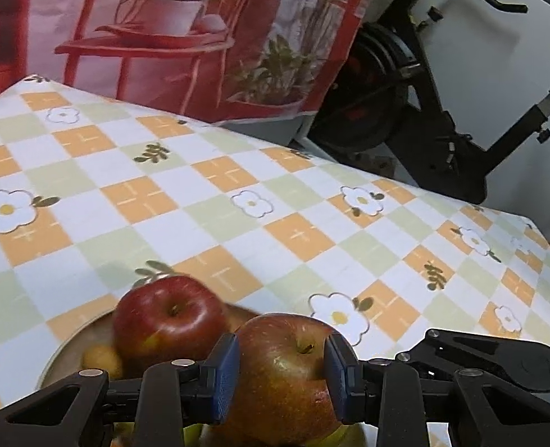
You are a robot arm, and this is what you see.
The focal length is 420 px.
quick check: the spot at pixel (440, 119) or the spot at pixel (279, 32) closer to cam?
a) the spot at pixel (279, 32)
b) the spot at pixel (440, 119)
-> a)
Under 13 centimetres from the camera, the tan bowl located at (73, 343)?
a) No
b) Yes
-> a)
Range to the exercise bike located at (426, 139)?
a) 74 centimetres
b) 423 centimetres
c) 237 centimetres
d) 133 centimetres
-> d)
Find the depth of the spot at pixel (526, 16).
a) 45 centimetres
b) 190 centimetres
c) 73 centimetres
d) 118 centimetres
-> d)
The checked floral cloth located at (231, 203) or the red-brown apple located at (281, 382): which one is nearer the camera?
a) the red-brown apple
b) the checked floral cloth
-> a)
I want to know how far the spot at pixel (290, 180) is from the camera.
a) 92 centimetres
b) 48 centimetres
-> b)
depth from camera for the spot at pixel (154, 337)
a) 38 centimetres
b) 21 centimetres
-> b)
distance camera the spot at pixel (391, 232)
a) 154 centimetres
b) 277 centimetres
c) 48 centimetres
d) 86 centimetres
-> c)
